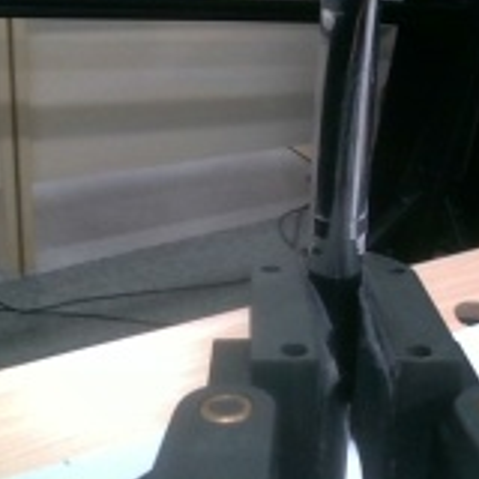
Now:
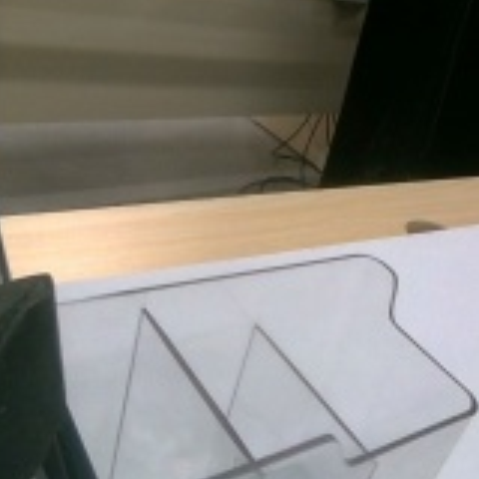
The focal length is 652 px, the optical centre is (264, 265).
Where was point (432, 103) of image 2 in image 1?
[466, 125]
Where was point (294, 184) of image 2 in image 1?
hidden
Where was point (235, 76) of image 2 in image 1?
[266, 110]
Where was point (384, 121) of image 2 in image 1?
[419, 147]
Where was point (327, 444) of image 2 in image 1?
out of view
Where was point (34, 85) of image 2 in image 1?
[73, 141]
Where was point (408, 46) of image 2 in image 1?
[438, 73]
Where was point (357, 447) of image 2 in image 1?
out of view
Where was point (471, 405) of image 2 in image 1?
out of view
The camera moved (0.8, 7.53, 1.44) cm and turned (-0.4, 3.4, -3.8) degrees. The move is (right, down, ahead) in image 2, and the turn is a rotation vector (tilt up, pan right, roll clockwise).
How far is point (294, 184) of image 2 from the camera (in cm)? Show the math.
In image 1: hidden, so can't triangulate
Depth by eye: about 211.9 cm
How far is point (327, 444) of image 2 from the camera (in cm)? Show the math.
In image 1: out of view, so can't triangulate
Depth by eye: about 14.3 cm
